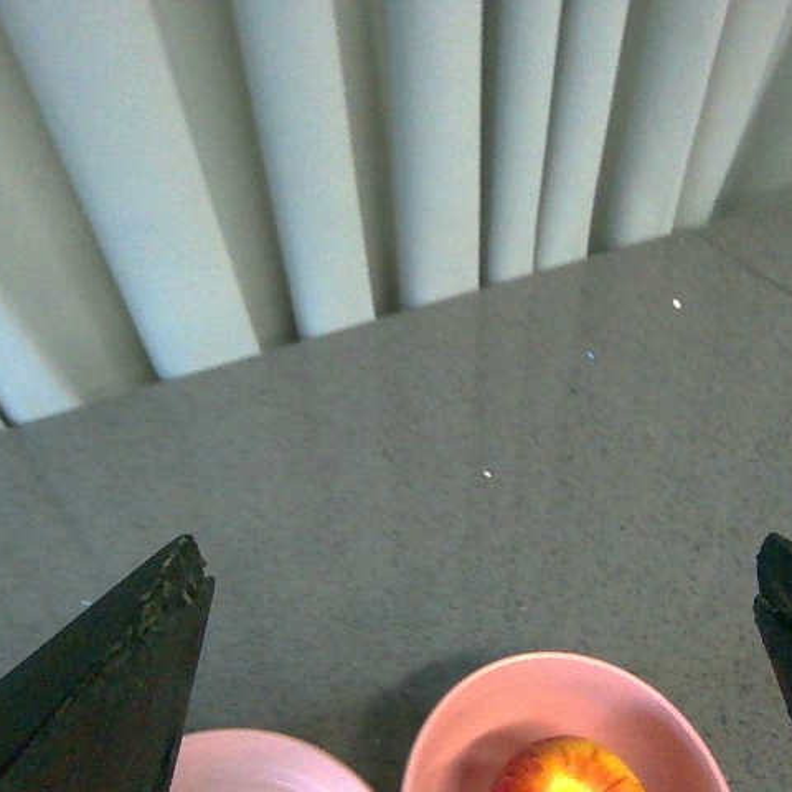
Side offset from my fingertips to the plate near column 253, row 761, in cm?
left 8.0 cm
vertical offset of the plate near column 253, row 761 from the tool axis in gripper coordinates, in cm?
down 22.3 cm
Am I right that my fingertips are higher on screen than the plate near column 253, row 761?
yes
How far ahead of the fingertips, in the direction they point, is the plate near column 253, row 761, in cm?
approximately 10.2 cm
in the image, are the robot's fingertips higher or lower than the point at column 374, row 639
higher
